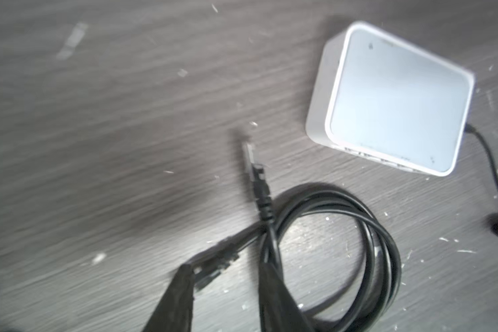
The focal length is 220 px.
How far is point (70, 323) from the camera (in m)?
0.131
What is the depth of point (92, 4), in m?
0.125
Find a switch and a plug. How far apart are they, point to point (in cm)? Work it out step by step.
Switch: pixel (395, 98), depth ~ 14.2 cm
Plug: pixel (249, 151), depth ~ 14.7 cm
Offset across the image ~ 9.7 cm
Depth offset = 14.7 - 14.2 = 0.5 cm
Straight-line distance = sqrt(offset across the image**2 + depth offset**2) = sqrt(9.7**2 + 0.5**2) = 9.7 cm
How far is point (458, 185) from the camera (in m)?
0.184
